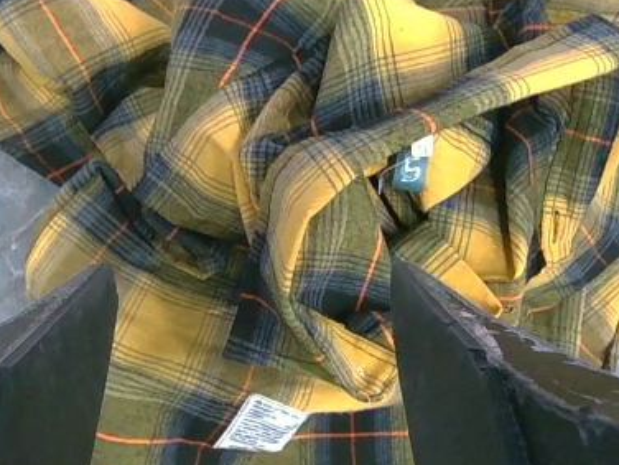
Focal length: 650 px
Lining my fingers up with the shirt at [349, 98] takes a sideways move of four centimetres to the right.
To be level with the white label at [257, 421], the gripper must still advance four centimetres.
